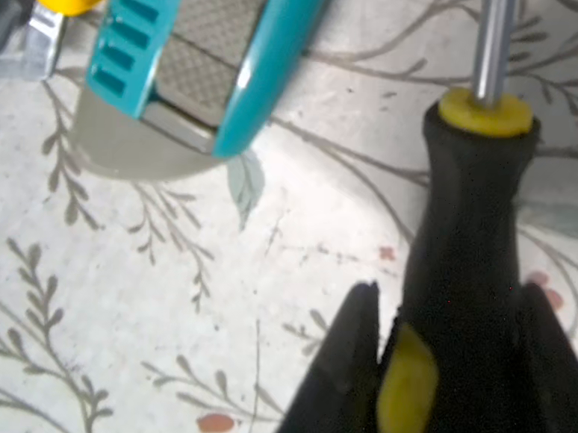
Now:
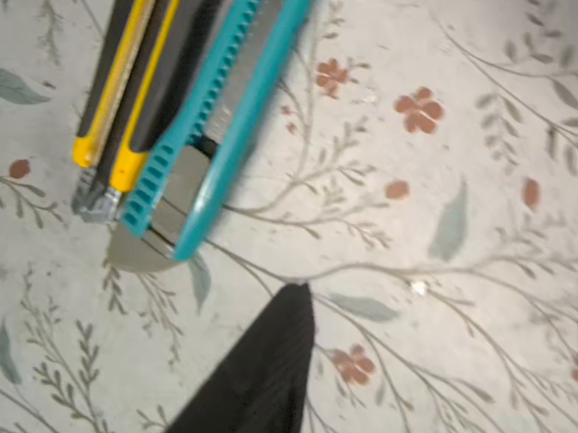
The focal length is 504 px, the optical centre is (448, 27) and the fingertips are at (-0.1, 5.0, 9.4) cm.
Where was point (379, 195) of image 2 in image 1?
out of view
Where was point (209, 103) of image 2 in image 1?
out of view
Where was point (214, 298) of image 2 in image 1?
[272, 204]
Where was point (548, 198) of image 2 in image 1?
out of view
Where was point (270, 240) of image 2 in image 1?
[383, 110]
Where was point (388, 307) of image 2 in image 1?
out of view
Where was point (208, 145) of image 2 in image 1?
out of view
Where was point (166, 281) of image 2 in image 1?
[180, 180]
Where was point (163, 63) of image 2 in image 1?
out of view
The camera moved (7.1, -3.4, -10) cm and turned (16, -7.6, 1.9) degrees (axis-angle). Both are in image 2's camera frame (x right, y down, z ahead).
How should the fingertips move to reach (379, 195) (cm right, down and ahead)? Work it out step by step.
Match in image 1: out of view, so can't triangulate
Depth by eye ≈ 18.9 cm
Right of the camera ≈ -2.6 cm
Down from the camera ≈ 5.9 cm
Offset = (right, down, depth) - fingertips = (-2.6, 5.9, 18.9) - (-0.1, 5.0, 9.4) = (-2.5, 0.9, 9.5) cm
Between the fingers? no
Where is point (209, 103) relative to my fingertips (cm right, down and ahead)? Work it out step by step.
Match in image 1: out of view, so can't triangulate
Depth by eye ≈ 19.1 cm
Right of the camera ≈ -9.1 cm
Down from the camera ≈ 2.7 cm
Offset = (right, down, depth) - fingertips = (-9.1, 2.7, 19.1) - (-0.1, 5.0, 9.4) = (-9.0, -2.3, 9.7) cm
Between the fingers? no
